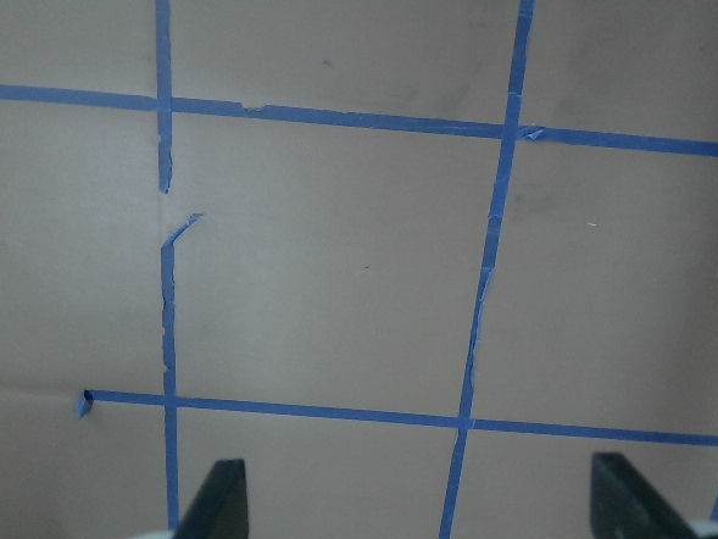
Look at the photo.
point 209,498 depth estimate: 4.9 in
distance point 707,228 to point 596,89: 5.4 in
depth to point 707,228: 16.3 in
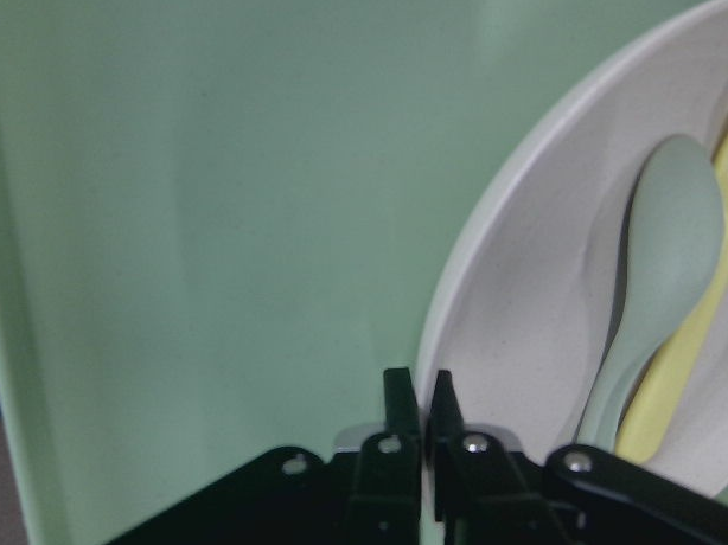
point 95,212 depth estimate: 5.2 in
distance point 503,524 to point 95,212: 4.4 in
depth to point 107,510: 3.7 in
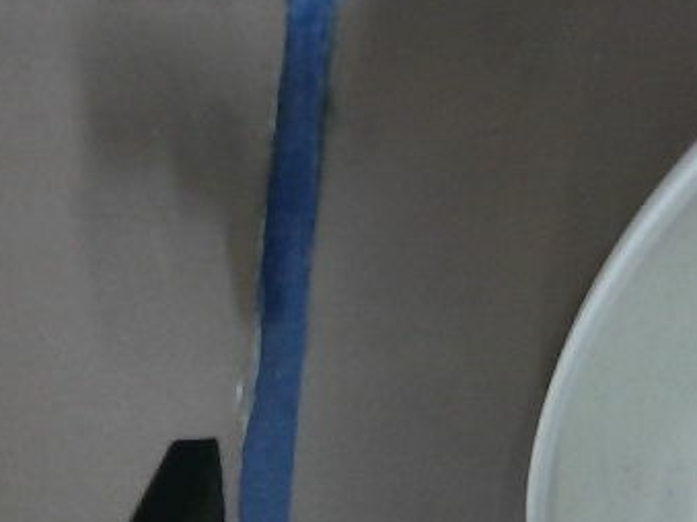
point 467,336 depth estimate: 6.9 in
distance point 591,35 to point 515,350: 2.3 in
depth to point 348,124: 6.1 in
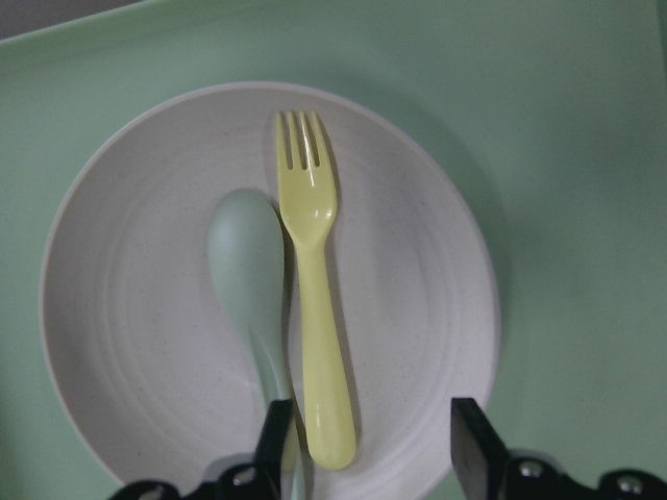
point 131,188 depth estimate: 8.5 in
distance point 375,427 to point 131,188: 6.1 in
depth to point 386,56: 8.3 in
